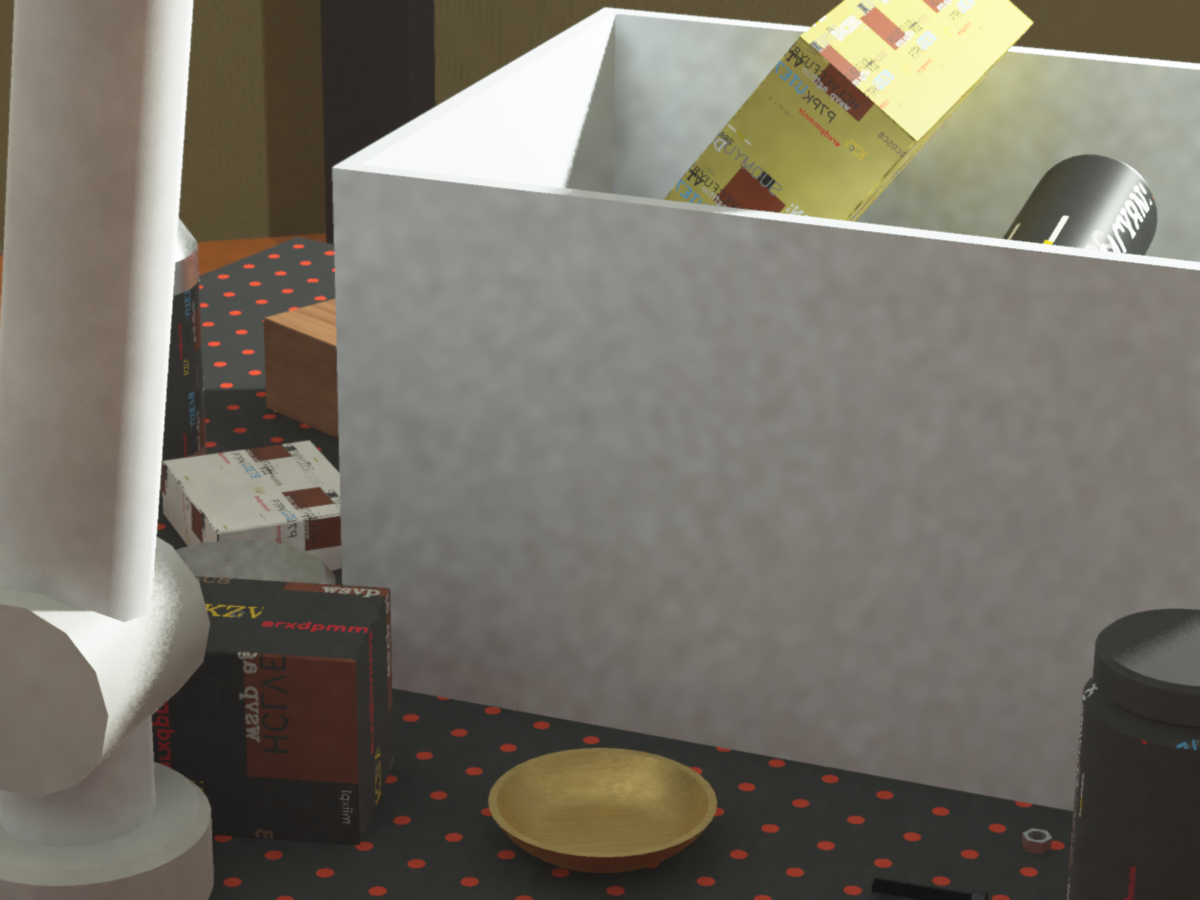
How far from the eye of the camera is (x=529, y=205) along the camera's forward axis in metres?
1.110

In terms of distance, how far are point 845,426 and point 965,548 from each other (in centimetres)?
6.4

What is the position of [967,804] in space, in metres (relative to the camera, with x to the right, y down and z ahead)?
(0.141, 0.136, 1.119)

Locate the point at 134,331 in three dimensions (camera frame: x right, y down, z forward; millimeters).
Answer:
(-150, -38, 944)

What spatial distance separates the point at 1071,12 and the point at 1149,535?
147.62 inches

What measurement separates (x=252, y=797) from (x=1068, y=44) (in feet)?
12.546

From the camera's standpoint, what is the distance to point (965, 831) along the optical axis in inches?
43.28

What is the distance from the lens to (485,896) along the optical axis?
1.051 m

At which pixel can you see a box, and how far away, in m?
(257, 498), 1.325 m

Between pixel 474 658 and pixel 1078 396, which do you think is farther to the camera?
pixel 474 658

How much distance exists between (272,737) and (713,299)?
0.756 feet

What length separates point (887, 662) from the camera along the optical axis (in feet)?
3.681

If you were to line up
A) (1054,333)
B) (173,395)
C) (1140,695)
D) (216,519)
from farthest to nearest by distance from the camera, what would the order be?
(173,395) > (216,519) > (1054,333) > (1140,695)

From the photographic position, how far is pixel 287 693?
106.4 centimetres

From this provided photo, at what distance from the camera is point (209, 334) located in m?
1.618

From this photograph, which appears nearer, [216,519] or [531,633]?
[531,633]

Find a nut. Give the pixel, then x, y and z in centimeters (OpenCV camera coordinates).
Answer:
(1036, 841), at (16.1, 14.5, 108.2)

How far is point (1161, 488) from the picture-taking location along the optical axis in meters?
1.058

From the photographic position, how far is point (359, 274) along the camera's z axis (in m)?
1.147
